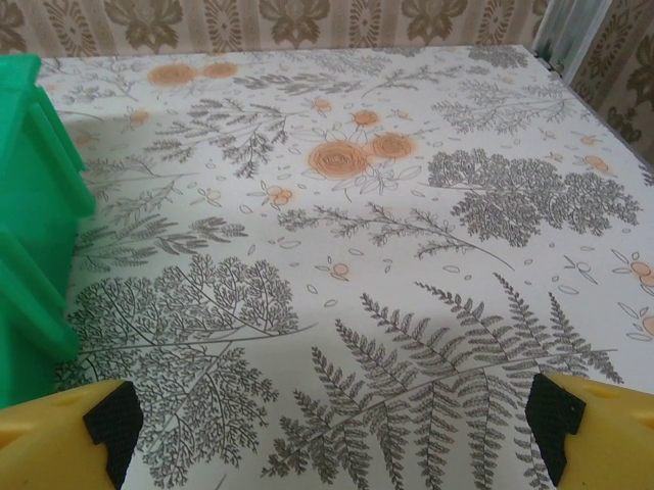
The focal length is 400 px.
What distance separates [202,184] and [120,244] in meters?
0.062

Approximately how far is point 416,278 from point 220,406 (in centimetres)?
11.2

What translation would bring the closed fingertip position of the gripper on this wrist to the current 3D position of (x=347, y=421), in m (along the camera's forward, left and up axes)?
(0.068, -0.006, -0.036)

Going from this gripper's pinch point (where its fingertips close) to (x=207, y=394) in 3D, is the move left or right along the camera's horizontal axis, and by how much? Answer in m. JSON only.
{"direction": "left", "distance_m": 0.052}

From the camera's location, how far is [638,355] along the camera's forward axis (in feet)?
0.600

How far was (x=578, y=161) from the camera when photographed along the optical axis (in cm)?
27.8

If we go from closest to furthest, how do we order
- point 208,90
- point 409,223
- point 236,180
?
1. point 409,223
2. point 236,180
3. point 208,90

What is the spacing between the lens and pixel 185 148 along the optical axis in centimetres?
27.5

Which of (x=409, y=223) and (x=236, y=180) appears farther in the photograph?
(x=236, y=180)

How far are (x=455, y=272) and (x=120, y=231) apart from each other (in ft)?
0.613

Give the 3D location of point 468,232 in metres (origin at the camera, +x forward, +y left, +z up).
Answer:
(0.231, -0.080, 0.007)

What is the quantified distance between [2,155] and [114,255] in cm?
7.9

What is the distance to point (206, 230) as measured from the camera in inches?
8.91

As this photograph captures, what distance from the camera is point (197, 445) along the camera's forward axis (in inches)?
6.02

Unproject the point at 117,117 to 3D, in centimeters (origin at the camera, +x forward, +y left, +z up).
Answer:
(29.7, 16.0, 9.5)

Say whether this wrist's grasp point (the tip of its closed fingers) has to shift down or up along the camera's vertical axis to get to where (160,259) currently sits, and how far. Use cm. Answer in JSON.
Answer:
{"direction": "up", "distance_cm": 2.8}

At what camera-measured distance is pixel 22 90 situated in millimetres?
172

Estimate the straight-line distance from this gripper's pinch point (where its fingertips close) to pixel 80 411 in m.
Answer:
0.052

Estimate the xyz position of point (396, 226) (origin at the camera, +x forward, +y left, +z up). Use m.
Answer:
(0.232, -0.039, 0.011)

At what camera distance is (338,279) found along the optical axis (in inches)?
8.14

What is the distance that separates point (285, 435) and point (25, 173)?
0.506 ft

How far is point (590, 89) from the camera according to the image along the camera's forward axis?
0.415 metres

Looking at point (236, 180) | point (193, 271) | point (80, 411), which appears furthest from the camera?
point (236, 180)

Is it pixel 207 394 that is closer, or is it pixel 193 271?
pixel 207 394

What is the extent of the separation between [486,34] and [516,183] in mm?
256

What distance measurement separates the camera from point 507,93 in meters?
0.338

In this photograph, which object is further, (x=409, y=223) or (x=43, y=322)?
(x=409, y=223)
